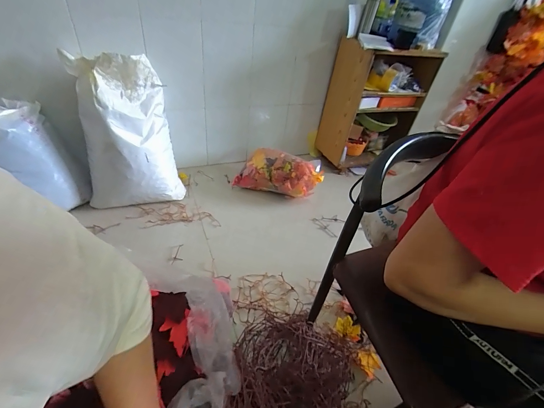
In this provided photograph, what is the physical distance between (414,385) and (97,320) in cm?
55.6

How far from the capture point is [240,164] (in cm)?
181.3

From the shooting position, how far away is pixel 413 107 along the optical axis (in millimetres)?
1715

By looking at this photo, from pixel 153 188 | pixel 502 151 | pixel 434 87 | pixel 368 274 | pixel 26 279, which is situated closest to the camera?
pixel 26 279

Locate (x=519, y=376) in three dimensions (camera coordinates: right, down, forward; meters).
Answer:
(0.374, 0.261, 0.425)

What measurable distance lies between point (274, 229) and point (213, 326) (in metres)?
0.801

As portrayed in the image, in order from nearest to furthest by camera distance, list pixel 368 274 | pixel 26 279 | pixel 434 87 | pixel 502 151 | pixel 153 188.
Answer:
pixel 26 279 < pixel 502 151 < pixel 368 274 < pixel 153 188 < pixel 434 87

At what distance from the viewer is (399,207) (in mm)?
778

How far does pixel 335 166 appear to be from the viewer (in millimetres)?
1893

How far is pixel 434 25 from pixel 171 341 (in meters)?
1.861

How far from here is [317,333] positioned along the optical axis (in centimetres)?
90.4

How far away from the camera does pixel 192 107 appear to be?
1.895 meters

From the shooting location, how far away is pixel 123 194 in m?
1.352

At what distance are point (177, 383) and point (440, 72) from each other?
96.37 inches

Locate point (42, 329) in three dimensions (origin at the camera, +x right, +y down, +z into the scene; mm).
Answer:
(-163, 89, 199)

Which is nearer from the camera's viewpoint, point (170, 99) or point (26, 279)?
point (26, 279)

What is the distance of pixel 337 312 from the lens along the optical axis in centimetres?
107.8

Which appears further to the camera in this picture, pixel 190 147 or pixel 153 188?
pixel 190 147

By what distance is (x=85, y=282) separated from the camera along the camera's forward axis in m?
0.240

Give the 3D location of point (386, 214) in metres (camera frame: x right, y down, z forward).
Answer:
(0.333, 0.031, 0.813)

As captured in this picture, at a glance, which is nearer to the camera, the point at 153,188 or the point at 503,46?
the point at 153,188

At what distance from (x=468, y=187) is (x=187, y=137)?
187.9 cm

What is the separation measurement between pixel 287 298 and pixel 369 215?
47.4cm
